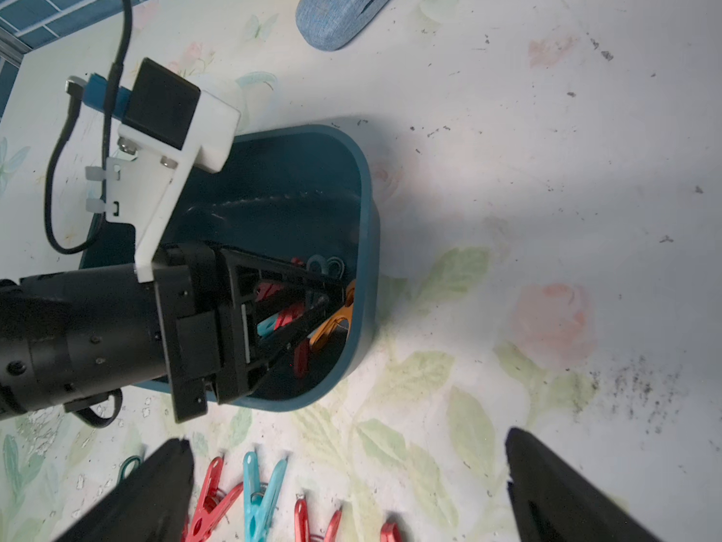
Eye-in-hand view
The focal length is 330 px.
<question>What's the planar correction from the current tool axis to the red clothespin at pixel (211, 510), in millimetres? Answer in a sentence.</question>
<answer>Aligning the claw with the red clothespin at pixel (211, 510) in the tool frame takes 95 mm left and 170 mm down.</answer>
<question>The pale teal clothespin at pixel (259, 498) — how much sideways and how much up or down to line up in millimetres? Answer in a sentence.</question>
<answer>To line the gripper up with the pale teal clothespin at pixel (259, 498), it should move 58 mm left and 154 mm down.</answer>
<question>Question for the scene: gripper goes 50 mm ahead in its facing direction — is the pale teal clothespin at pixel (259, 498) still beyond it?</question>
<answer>Yes.</answer>
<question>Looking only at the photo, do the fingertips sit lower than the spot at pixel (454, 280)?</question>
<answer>Yes.</answer>
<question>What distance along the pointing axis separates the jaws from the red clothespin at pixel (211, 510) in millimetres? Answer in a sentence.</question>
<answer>The remaining forward travel before the fingers are even with the red clothespin at pixel (211, 510) is 74 mm.</answer>
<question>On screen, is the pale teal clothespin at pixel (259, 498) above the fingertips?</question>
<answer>No.</answer>
